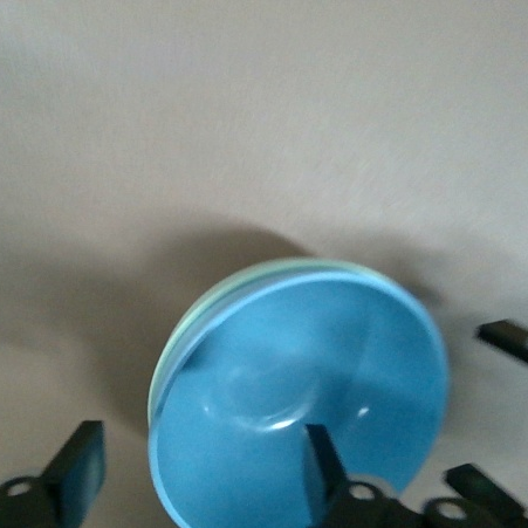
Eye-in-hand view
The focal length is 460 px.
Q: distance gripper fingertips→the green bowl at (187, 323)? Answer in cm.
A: Roughly 5 cm.
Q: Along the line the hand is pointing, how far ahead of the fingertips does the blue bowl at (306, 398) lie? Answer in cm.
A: Roughly 8 cm.
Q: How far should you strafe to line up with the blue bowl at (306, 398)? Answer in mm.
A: Right 50 mm.
